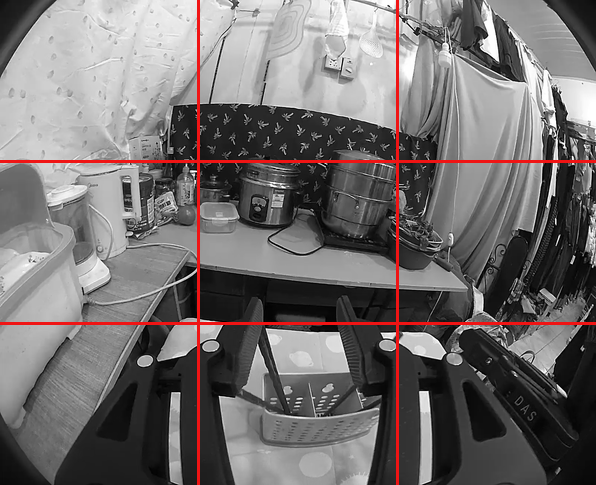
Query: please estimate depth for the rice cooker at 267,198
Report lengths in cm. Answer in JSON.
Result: {"result_cm": 86.6}
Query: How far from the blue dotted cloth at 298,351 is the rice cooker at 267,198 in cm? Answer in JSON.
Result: {"result_cm": 58.9}
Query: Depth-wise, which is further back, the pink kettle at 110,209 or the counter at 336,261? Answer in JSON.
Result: {"result": "counter"}
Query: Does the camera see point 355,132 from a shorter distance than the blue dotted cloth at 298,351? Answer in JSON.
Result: {"result": false}
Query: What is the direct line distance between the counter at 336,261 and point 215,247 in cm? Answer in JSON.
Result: {"result_cm": 41.4}
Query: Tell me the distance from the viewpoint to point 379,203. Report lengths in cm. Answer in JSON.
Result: {"result_cm": 83.5}
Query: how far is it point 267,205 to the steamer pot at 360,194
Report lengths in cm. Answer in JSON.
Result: {"result_cm": 35.5}
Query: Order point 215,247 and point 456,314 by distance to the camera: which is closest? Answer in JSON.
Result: {"result": "point 215,247"}
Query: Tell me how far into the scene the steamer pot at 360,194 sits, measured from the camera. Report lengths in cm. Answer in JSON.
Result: {"result_cm": 80.8}
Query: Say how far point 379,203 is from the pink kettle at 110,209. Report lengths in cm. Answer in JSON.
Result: {"result_cm": 90.2}
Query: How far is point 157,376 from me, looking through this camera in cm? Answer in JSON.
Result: {"result_cm": 6.0}
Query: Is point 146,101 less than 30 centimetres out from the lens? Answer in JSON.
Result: {"result": false}
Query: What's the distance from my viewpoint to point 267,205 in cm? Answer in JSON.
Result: {"result_cm": 87.7}
